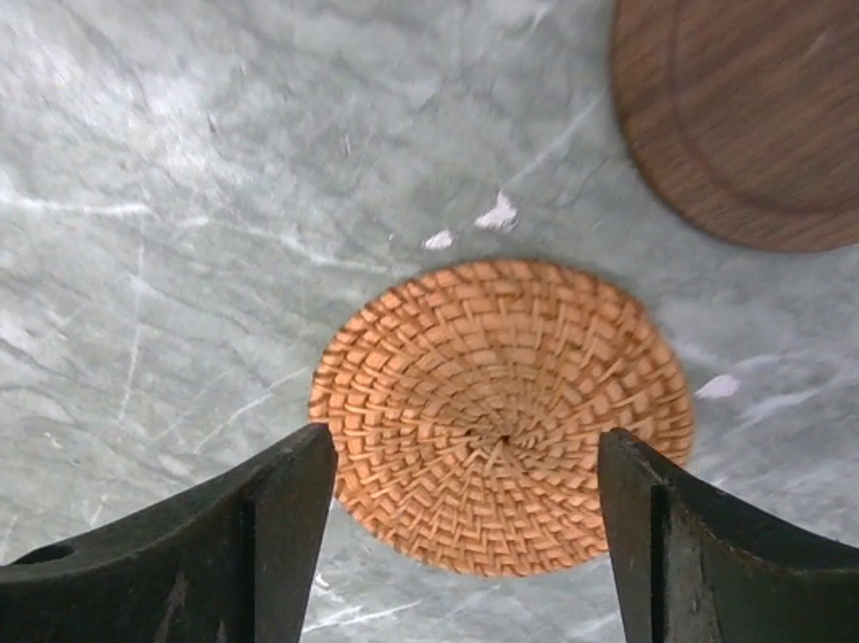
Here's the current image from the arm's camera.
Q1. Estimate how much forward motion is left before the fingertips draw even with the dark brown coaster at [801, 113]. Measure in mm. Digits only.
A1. 43

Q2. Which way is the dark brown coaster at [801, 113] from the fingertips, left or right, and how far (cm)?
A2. right: 7

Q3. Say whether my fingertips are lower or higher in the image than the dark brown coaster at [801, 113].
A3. lower

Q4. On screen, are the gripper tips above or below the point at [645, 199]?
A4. below

